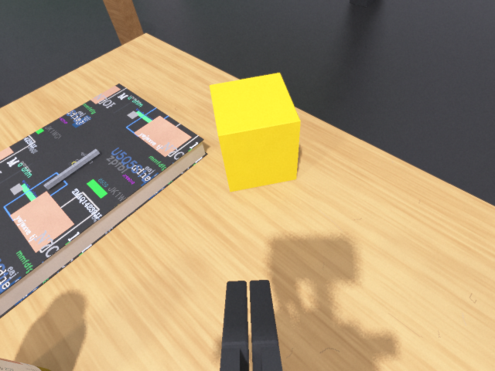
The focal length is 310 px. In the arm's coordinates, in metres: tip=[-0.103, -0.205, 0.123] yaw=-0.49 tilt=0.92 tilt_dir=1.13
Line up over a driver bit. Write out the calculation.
Driver bit: at (72, 169)
Spot straight below the gripper: (263, 356)
Error right in the image ~ -0.167 m
Error up in the image ~ 0.157 m
Image right, in the arm's axes = (cos(yaw), sin(yaw)) = (cos(-0.49), sin(-0.49)) = (0.882, -0.471)
Image up, in the arm's axes = (-sin(yaw), cos(yaw)) = (0.471, 0.882)
Move = error right * image right + error up * image up = -0.167 * (0.882, -0.471) + 0.157 * (0.471, 0.882) = (-0.073, 0.217) m
Goal = tip + move = (-0.103, -0.205) + (-0.073, 0.217) = (-0.176, 0.012) m
Distance to move = sqrt((-0.073)**2 + 0.217**2) = 0.229 m
Already lined up (within 0.02 m)? 0.229 >= 0.02, so no
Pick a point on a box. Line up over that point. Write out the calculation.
Box: at (257, 131)
Spot straight below the gripper: (263, 356)
Error right in the image ~ 0.007 m
Error up in the image ~ 0.142 m
Image right, in the arm's axes = (cos(yaw), sin(yaw)) = (cos(-0.49), sin(-0.49)) = (0.882, -0.471)
Image up, in the arm's axes = (-sin(yaw), cos(yaw)) = (0.471, 0.882)
Move = error right * image right + error up * image up = 0.007 * (0.882, -0.471) + 0.142 * (0.471, 0.882) = (0.073, 0.122) m
Goal = tip + move = (-0.103, -0.205) + (0.073, 0.122) = (-0.030, -0.083) m
Distance to move = sqrt(0.073**2 + 0.122**2) = 0.142 m
Already lined up (within 0.02 m)? 0.142 >= 0.02, so no
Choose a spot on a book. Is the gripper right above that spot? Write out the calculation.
Book: at (88, 194)
Spot straight below the gripper: (263, 356)
Error right in the image ~ -0.146 m
Error up in the image ~ 0.131 m
Image right, in the arm's axes = (cos(yaw), sin(yaw)) = (cos(-0.49), sin(-0.49)) = (0.882, -0.471)
Image up, in the arm's axes = (-sin(yaw), cos(yaw)) = (0.471, 0.882)
Move = error right * image right + error up * image up = -0.146 * (0.882, -0.471) + 0.131 * (0.471, 0.882) = (-0.067, 0.184) m
Goal = tip + move = (-0.103, -0.205) + (-0.067, 0.184) = (-0.170, -0.021) m
Distance to move = sqrt((-0.067)**2 + 0.184**2) = 0.196 m
Lined up (within 0.02 m)? 0.196 >= 0.02, so no
